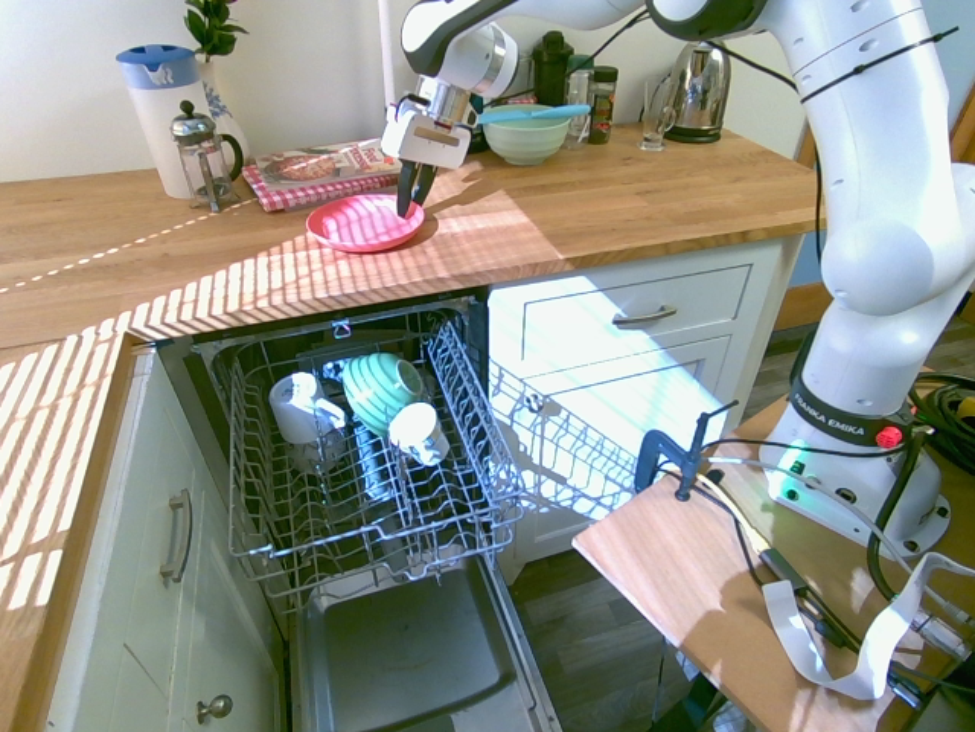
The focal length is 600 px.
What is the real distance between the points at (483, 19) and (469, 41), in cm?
7.7
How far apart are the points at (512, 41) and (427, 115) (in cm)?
17.0
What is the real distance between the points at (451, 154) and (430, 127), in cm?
8.6
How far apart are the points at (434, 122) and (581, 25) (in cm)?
30.8
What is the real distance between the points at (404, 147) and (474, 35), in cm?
19.5
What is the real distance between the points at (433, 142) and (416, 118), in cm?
6.8
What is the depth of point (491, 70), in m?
0.867
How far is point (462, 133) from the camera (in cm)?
104.9
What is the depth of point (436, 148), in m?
1.013
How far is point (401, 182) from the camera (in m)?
1.015
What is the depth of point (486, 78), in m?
0.874
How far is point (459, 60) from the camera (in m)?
0.834
